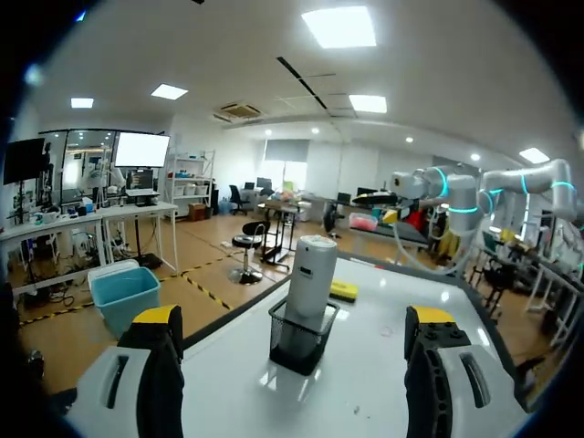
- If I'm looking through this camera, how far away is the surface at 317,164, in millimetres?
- 5217 millimetres, roughly.
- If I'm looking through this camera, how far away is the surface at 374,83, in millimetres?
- 1981 millimetres, roughly.
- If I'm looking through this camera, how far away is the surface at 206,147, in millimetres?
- 4504 millimetres, roughly.
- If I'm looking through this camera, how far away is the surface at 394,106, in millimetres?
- 2500 millimetres, roughly.
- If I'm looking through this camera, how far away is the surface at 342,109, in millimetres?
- 3134 millimetres, roughly.
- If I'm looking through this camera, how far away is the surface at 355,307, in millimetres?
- 418 millimetres, roughly.
